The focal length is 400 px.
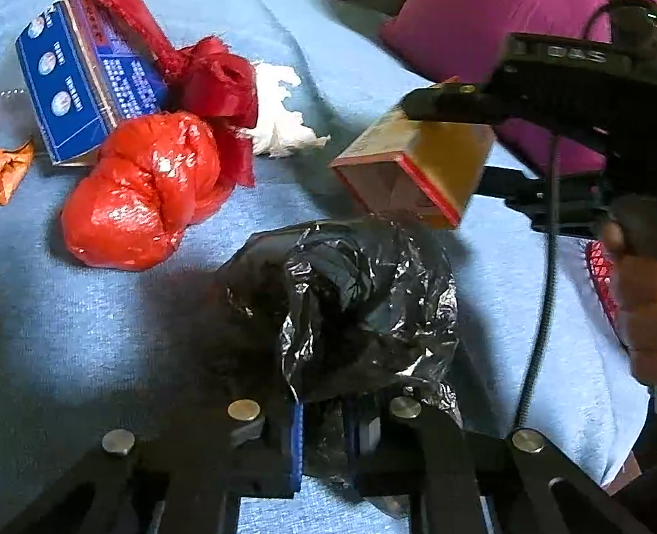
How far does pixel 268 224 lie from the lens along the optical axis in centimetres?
20.0

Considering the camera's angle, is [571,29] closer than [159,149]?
No

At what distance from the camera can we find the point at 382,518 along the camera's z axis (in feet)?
0.467

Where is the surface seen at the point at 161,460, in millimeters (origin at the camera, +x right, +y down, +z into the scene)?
(-30, 36, 63)

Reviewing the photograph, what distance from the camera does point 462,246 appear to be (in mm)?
267

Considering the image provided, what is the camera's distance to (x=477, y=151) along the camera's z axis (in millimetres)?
201

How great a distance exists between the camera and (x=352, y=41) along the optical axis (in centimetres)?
45.4

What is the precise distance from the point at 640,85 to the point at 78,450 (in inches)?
9.21

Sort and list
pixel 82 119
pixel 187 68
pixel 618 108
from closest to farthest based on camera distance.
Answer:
pixel 618 108, pixel 82 119, pixel 187 68

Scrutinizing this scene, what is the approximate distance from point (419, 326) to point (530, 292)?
0.721 ft

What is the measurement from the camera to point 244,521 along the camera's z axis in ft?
0.401

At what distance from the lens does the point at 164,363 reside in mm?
142

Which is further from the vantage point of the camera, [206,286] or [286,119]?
[286,119]

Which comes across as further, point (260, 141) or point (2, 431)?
point (260, 141)

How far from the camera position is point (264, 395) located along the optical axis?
8.4 centimetres

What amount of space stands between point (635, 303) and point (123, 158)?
8.03 inches

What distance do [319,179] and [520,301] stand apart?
165 mm

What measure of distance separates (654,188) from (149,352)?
0.692 ft

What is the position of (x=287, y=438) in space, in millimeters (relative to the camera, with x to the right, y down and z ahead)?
(-8, 34, 74)

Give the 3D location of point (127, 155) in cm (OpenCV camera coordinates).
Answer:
(-7.4, -4.0, 13.0)

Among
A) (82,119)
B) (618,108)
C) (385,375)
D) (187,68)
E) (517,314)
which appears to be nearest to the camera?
(385,375)

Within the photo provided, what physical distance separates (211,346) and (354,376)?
8.7 cm

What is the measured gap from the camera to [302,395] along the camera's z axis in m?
0.085
